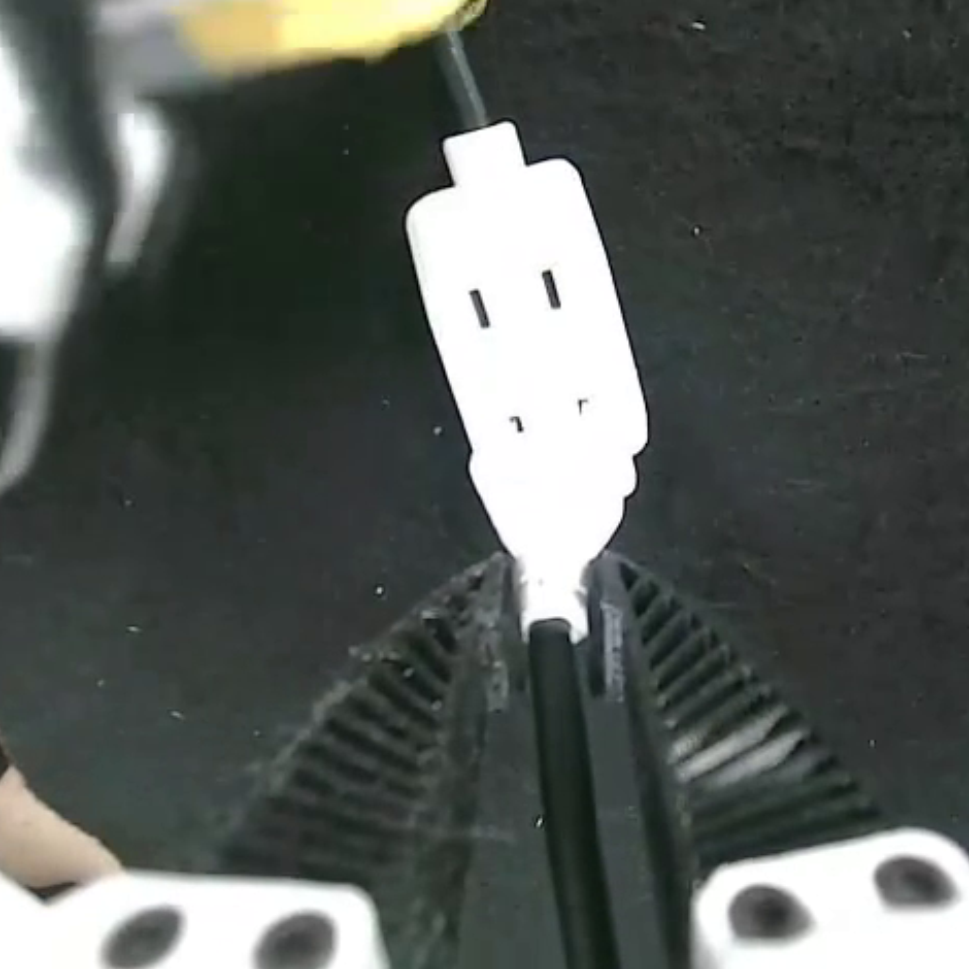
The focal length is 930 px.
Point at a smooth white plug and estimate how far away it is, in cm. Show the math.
Location: (516, 285)
Opposite edges: (474, 133), (593, 560)
Size in pixels = sqrt((593 - 474)^2 + (560 - 133)^2) = 443 px
Physical size ≈ 6.8 cm
Distance from the camera = focal length * physical size / size in pixels = 930 * 6.8 / 443 = 14.3 cm
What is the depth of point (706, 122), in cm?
16.0
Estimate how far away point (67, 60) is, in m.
0.15
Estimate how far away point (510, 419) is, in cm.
14.5
